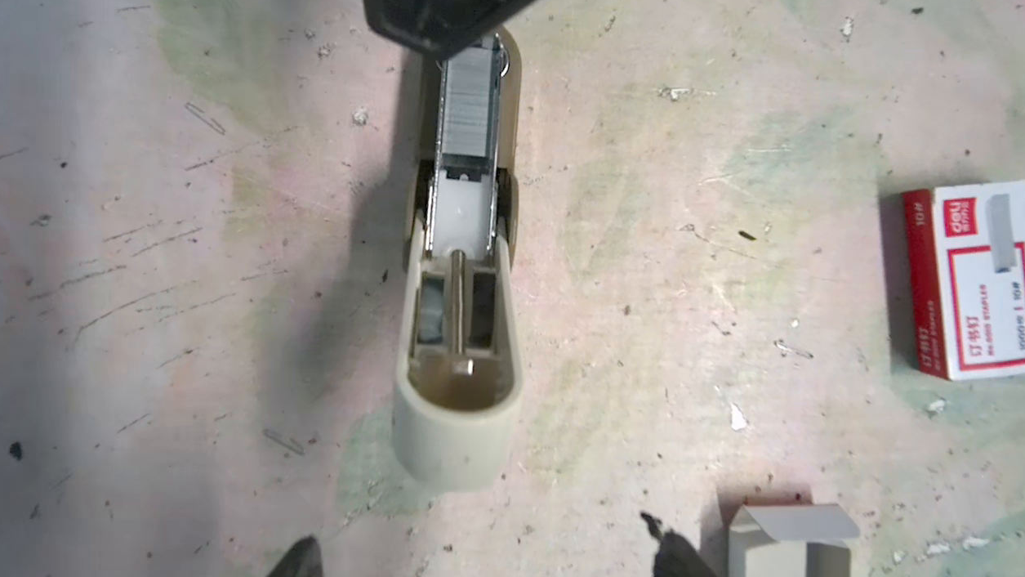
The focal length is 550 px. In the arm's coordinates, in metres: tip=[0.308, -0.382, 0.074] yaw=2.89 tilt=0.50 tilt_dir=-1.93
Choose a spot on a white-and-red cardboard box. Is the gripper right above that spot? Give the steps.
White-and-red cardboard box: at (972, 226)
Where the gripper would land: (467, 439)
Gap right in the picture ≈ 0.142 m
Gap up in the picture ≈ 0.056 m
Picture right, in the arm's axes = (cos(yaw), sin(yaw)) = (cos(2.89), sin(2.89)) = (-0.969, 0.249)
Picture up, in the arm's axes = (-sin(yaw), cos(yaw)) = (-0.249, -0.969)
Move = gap right · picture right + gap up · picture up = 0.142 · (-0.969, 0.249) + 0.056 · (-0.249, -0.969) = (-0.152, -0.019) m
New position = tip + move = (0.308, -0.382) + (-0.152, -0.019) = (0.156, -0.401) m
Length of the move = √((-0.152)² + (-0.019)²) = 0.153 m
Lined up (within 0.02 m)? 0.153 ≥ 0.02, so no
